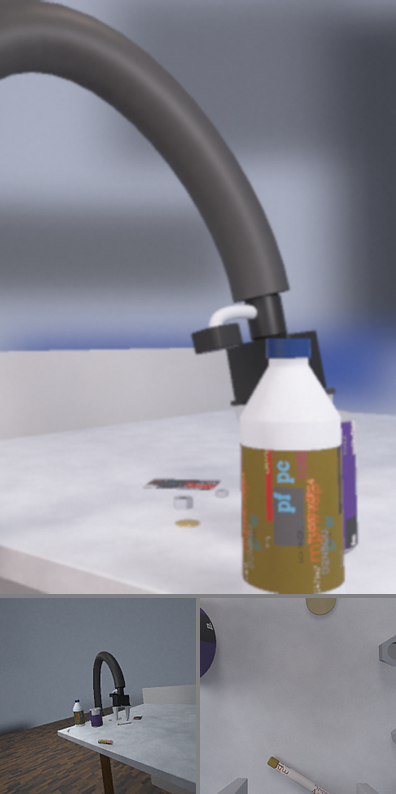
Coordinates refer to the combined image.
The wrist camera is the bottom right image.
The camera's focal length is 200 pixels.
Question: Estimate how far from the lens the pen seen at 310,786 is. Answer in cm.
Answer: approximately 16.6 cm

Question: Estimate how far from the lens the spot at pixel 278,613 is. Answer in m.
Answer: approximately 0.158 m

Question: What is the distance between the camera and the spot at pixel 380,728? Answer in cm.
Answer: approximately 15.7 cm

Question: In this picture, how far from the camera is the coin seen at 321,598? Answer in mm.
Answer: approximately 149 mm

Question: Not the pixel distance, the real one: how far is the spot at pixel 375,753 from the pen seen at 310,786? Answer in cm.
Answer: approximately 6.0 cm

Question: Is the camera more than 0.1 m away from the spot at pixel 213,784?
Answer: yes

